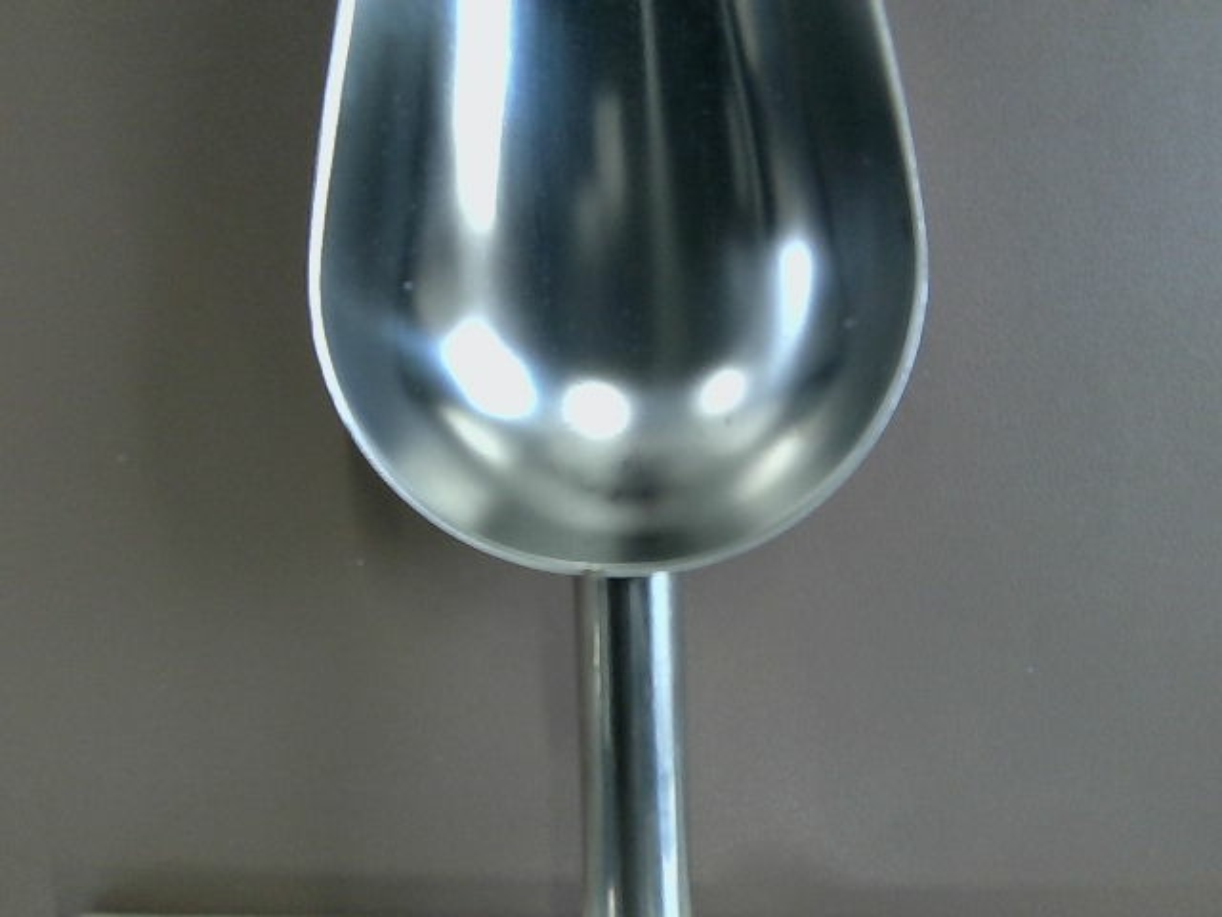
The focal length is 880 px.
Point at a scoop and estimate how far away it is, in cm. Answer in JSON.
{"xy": [617, 234], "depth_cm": 15.3}
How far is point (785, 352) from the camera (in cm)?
15.1
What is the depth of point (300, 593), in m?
0.194
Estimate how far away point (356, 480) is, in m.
0.189
